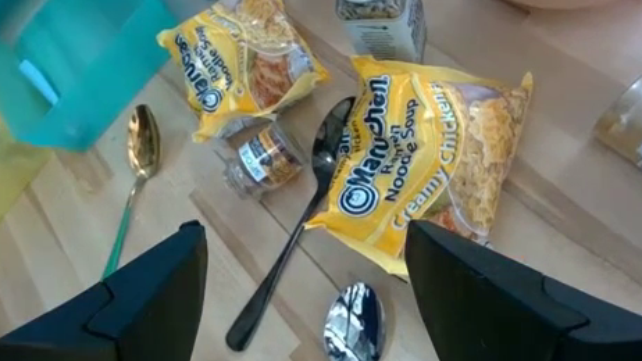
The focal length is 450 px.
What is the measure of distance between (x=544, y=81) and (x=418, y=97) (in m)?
0.097

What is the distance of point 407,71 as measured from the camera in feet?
0.944

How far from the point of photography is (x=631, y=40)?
0.301m

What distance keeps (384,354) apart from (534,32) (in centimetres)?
23.9

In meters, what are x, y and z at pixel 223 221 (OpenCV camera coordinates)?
(-0.080, 0.033, 0.364)

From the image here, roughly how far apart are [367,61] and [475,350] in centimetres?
23.7

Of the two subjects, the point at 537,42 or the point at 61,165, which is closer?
the point at 537,42

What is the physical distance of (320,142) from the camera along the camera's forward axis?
33.3 cm

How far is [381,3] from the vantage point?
0.265 meters

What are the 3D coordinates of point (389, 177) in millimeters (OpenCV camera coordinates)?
(39, -2, 267)

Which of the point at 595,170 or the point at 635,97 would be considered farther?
the point at 595,170

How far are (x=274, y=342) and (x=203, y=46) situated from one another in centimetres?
23.6

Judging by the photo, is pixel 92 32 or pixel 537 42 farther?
pixel 92 32

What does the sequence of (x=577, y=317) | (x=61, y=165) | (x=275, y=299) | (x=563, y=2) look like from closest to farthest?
(x=577, y=317), (x=563, y=2), (x=275, y=299), (x=61, y=165)

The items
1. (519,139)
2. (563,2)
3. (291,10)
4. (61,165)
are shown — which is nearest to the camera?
(563,2)

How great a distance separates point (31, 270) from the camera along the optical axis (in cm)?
42.2

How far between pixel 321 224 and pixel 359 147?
5.7cm

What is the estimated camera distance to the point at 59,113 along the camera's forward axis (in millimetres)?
381

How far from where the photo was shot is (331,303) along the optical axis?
319 millimetres

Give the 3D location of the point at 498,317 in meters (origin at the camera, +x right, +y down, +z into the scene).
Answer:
(0.028, 0.022, 0.075)

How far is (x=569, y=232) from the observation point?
28.5cm

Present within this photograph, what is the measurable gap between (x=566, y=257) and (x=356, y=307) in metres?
0.126

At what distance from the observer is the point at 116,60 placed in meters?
0.387
